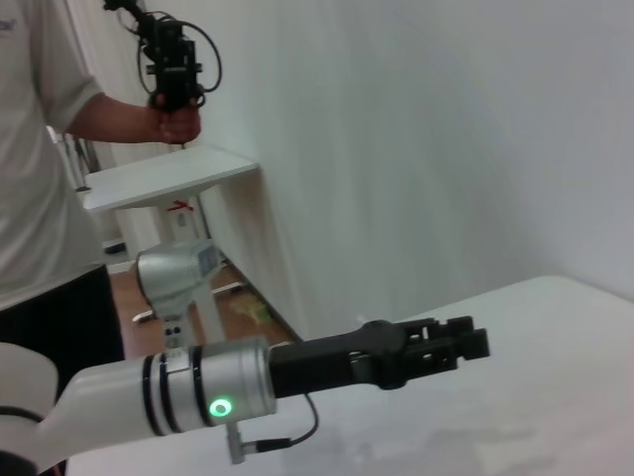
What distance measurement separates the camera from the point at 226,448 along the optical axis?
59.3 centimetres

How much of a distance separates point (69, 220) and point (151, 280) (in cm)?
74.7

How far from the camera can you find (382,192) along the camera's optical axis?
1.21 metres

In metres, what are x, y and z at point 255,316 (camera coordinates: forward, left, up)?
(2.447, 0.227, -0.292)

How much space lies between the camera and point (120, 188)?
2.07 m

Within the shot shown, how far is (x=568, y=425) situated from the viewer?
21.23 inches

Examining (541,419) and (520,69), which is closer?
(541,419)

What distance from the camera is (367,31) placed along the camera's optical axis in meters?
1.09

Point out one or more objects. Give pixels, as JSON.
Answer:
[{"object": "person", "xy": [15, 142]}]

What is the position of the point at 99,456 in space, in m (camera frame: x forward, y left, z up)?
(0.618, 0.201, -0.203)

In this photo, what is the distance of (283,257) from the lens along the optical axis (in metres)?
2.03

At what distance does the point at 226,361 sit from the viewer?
441mm

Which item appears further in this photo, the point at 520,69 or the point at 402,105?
the point at 402,105

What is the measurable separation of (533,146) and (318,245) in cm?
90.8

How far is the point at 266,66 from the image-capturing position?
5.387 feet

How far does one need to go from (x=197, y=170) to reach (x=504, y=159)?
1.44 metres

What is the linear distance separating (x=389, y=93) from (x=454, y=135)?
189mm

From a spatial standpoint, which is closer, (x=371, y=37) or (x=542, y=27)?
(x=542, y=27)
